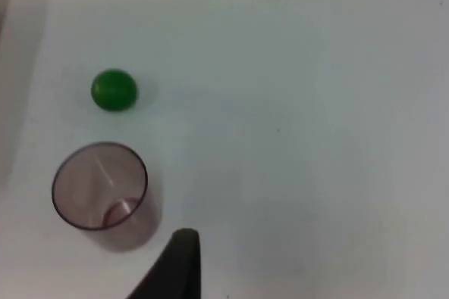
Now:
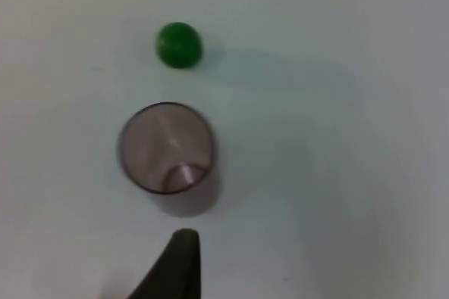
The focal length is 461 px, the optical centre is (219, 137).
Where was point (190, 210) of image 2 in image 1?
[130, 243]
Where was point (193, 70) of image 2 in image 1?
[129, 111]
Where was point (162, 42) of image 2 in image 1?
[97, 88]
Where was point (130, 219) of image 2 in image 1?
[73, 259]
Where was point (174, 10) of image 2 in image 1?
[107, 57]
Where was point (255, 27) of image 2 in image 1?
[185, 69]
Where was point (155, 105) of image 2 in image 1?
[88, 146]
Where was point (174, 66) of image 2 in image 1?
[109, 110]
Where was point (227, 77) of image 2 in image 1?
[162, 116]
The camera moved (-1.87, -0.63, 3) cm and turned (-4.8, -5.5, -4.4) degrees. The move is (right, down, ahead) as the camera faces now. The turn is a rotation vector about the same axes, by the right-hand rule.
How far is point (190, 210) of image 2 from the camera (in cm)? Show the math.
Match in image 1: (130, 243)
Lens distortion: small
With the camera's turn undone = (130, 243) rotated by (4.8, 5.5, 4.4) degrees = (170, 197)
Disparity in x = 170 - 190 = -20 px
Pixels from centre = 170 - 219 = -49 px
Depth = (focal length * move right - pixels from centre * move ahead) / disparity = (461 * (-1.87) - (-49) * 3) / (-20) = (-862.07 - (-147)) / (-20) = -715.07 / (-20) = 35.8 cm
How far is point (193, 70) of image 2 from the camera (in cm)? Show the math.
Match in image 1: (129, 111)
Lens distortion: small
With the camera's turn undone = (129, 111) rotated by (4.8, 5.5, 4.4) degrees = (177, 67)
Disparity in x = 177 - 193 = -16 px
Pixels from centre = 177 - 219 = -42 px
Depth = (focal length * move right - pixels from centre * move ahead) / disparity = (461 * (-1.87) - (-42) * 3) / (-16) = (-862.07 - (-126)) / (-16) = -736.07 / (-16) = 46.0 cm
